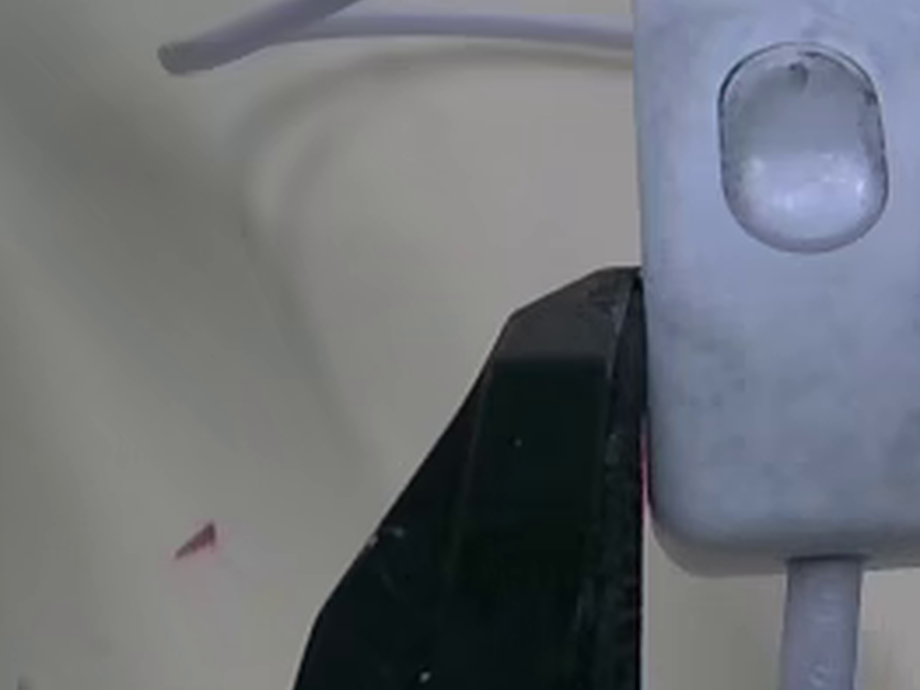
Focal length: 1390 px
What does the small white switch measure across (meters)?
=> Looks like 0.011 meters.
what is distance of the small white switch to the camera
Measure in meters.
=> Somewhere near 0.095 meters.
